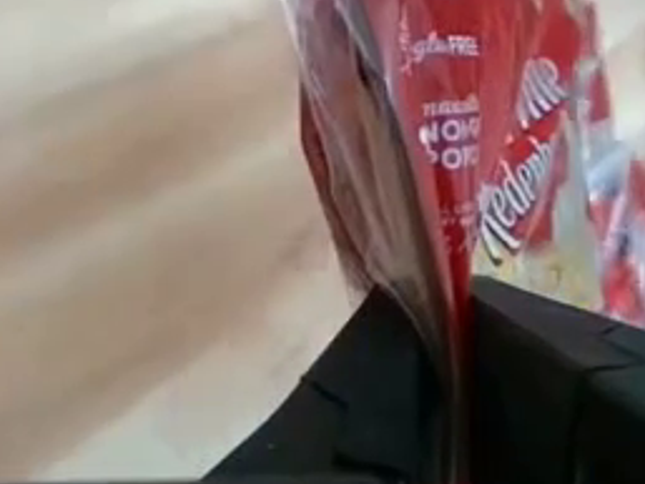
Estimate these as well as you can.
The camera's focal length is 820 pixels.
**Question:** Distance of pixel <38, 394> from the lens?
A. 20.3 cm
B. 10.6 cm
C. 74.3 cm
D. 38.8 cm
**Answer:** A. 20.3 cm

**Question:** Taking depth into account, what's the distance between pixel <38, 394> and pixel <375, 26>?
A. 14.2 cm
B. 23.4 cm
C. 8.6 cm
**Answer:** A. 14.2 cm

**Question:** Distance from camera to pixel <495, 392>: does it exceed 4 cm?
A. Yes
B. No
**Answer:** A. Yes

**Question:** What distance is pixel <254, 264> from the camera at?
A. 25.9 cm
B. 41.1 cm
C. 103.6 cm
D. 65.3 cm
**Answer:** A. 25.9 cm

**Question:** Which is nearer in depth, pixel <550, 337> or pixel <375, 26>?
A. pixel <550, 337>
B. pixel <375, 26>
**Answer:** A. pixel <550, 337>

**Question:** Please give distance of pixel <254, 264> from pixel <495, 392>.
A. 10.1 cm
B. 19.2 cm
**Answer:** B. 19.2 cm

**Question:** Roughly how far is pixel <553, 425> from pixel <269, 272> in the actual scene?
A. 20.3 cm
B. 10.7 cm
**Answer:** A. 20.3 cm

